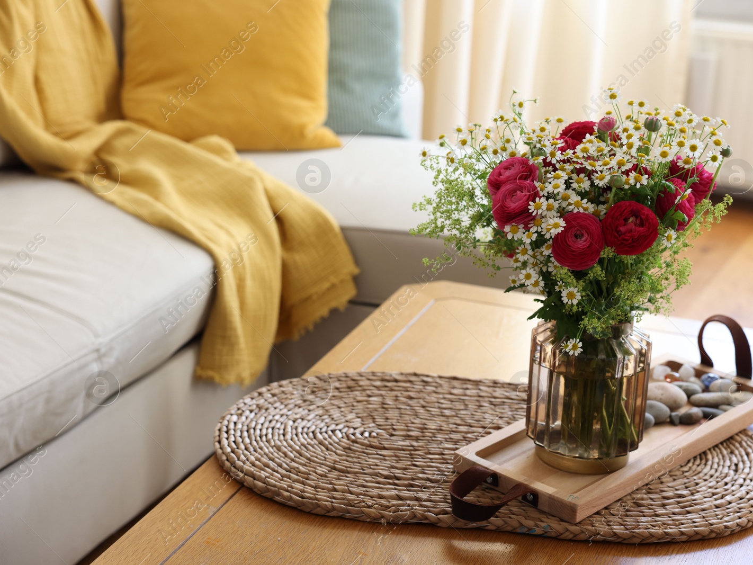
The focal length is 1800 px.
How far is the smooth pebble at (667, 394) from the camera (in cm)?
212.9
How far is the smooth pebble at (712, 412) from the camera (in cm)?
210.9
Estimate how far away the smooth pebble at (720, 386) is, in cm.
217.3
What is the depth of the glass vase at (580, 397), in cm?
192.6
